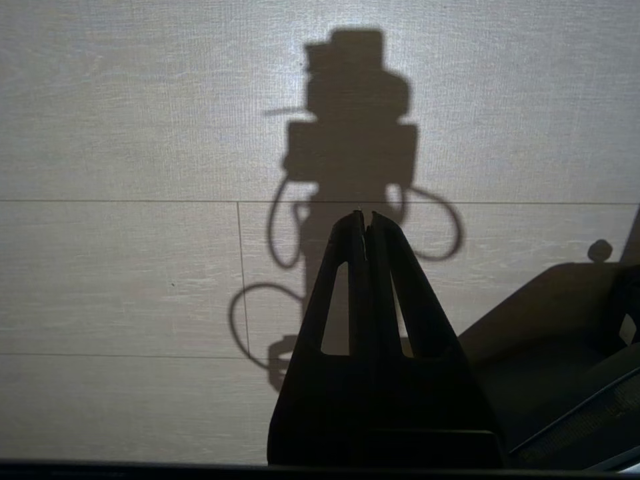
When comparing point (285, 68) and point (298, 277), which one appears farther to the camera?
point (298, 277)

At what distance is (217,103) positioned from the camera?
421mm

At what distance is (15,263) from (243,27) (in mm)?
363

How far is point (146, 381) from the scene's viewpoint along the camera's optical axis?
53.5 cm

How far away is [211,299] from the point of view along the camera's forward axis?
0.492 meters

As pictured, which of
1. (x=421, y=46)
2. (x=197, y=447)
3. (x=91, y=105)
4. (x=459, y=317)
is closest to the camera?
(x=421, y=46)

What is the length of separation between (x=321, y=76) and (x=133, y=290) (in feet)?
1.023

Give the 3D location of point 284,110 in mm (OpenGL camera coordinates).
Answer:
(-34, 125, -421)

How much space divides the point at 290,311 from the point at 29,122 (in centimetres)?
33.0

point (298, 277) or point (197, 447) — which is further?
point (197, 447)

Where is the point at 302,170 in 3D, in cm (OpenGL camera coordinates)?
(-1.8, 7.0, -44.0)

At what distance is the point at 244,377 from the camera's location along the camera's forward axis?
1.729 ft

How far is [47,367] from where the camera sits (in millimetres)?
536

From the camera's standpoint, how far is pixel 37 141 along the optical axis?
442mm

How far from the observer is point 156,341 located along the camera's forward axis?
51.4cm

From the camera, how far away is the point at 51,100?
42.7cm

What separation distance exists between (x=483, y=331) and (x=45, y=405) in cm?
55.7

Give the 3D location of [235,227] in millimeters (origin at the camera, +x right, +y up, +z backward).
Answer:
(-89, 14, -462)

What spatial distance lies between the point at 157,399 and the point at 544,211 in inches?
19.84

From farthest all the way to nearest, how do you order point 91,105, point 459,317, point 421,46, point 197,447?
1. point 197,447
2. point 459,317
3. point 91,105
4. point 421,46

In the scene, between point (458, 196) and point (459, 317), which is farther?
point (459, 317)

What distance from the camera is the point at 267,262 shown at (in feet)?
1.555

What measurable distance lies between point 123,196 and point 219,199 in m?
0.102
